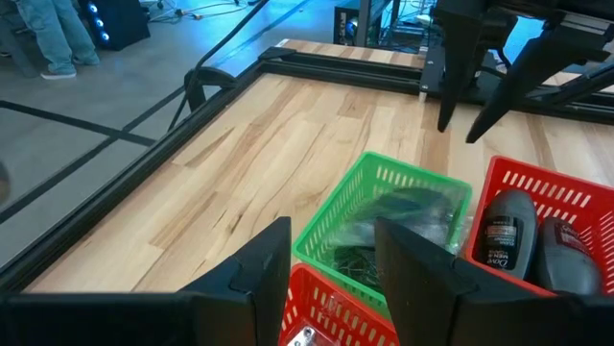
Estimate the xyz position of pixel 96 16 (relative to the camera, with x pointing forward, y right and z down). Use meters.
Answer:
(2.843, -1.967, -1.471)

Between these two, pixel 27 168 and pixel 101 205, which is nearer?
pixel 101 205

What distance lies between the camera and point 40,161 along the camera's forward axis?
1817 millimetres

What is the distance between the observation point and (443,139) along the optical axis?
449mm

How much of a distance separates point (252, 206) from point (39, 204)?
178.0cm

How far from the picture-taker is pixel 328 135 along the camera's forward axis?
0.46 metres

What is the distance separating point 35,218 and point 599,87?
6.780ft

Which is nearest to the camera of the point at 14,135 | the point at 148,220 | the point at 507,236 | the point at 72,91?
the point at 507,236

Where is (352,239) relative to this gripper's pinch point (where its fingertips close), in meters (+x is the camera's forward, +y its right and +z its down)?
(0.146, 0.026, 0.033)

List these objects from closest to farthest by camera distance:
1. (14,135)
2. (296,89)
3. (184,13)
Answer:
1. (296,89)
2. (14,135)
3. (184,13)

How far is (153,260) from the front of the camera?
308 millimetres

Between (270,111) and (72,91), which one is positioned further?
(72,91)

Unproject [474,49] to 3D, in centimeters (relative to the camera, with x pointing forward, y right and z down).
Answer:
(17.2, 9.3, -7.1)

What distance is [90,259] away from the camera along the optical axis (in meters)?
0.31

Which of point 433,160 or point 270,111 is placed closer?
point 433,160

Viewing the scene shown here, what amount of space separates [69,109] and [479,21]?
111.81 inches

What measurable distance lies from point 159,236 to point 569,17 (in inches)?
14.54

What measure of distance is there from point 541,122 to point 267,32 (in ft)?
10.96

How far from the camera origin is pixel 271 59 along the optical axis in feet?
2.06

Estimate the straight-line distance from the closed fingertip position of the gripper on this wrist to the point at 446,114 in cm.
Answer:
13.3

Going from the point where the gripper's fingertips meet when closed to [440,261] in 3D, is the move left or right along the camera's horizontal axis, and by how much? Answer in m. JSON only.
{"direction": "right", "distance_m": 0.020}

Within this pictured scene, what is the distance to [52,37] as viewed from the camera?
2424 mm

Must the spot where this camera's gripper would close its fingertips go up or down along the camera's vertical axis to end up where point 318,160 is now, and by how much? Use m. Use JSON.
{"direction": "up", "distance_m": 0.041}

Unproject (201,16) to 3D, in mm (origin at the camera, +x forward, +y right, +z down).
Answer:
(3823, -1325, -1970)

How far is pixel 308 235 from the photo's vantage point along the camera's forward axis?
0.26 m

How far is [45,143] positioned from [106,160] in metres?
0.53

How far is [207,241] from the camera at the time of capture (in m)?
0.33
